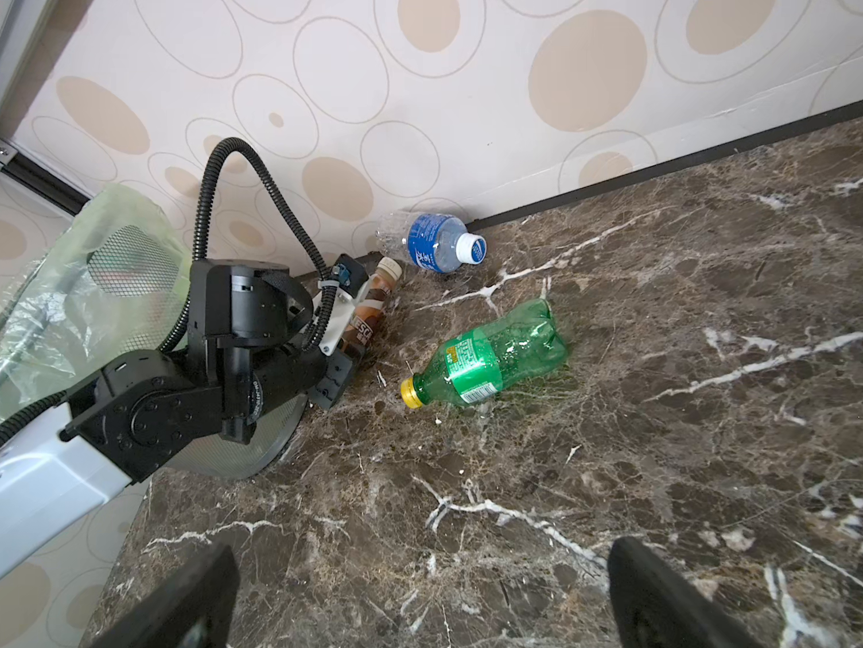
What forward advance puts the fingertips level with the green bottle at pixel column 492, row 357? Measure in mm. 229
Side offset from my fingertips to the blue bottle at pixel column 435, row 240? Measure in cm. right 1.9
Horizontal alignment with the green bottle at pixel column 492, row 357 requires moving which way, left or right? right
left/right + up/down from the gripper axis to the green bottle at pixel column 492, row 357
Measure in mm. right 64, down 75
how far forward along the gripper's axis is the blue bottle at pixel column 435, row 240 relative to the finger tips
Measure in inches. 14.7
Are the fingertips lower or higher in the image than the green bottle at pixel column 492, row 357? lower
